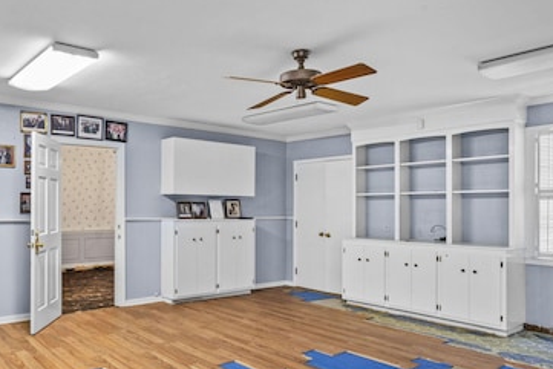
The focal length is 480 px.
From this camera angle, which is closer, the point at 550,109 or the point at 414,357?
the point at 414,357

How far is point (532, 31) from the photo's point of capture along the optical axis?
11.4ft

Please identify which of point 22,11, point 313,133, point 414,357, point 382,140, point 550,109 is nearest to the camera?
point 22,11

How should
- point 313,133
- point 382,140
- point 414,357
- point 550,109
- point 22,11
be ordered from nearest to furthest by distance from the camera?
point 22,11 < point 414,357 < point 550,109 < point 382,140 < point 313,133

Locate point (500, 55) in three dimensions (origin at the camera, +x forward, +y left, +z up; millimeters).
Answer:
(3981, -1635, 944)

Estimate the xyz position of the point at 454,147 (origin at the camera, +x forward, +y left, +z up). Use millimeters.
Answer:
(5800, -1942, 388)

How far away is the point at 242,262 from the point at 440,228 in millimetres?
2564

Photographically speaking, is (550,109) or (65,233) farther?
(65,233)

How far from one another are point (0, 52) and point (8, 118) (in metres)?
1.64

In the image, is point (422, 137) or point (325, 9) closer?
point (325, 9)

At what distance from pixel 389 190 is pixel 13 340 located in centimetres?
483

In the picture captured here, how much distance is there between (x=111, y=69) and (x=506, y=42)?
9.72 ft

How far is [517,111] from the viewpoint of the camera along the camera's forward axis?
5.31 metres

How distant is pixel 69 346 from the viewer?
13.0ft

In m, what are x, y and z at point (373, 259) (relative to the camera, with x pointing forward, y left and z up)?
(6.06, -1.14, -0.93)

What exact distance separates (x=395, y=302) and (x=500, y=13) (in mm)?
3565

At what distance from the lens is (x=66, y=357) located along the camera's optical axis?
366 cm

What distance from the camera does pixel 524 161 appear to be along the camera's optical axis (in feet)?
17.6

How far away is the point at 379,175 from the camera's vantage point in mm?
6718

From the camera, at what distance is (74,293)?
21.0 feet

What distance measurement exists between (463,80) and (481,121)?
3.35ft

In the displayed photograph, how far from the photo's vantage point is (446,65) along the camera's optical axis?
4.17 meters

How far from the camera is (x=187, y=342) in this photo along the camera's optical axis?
4260mm
